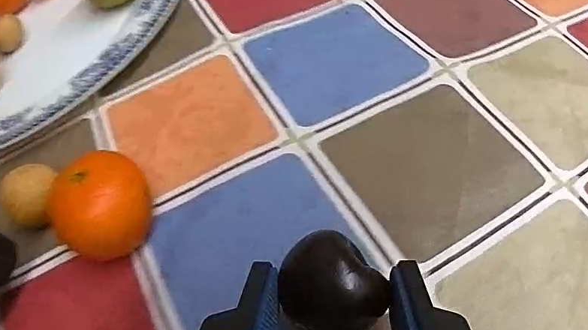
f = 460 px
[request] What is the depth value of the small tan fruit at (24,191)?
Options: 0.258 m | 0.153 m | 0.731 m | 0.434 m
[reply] 0.153 m
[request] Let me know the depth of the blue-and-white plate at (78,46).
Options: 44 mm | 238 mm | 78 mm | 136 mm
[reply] 238 mm
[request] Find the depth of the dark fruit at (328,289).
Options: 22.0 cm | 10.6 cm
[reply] 10.6 cm
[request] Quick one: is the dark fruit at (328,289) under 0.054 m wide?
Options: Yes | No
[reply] Yes
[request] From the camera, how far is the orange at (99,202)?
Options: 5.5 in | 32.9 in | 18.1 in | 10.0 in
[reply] 5.5 in
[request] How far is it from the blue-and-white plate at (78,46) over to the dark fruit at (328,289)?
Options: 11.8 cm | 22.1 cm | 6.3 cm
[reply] 22.1 cm
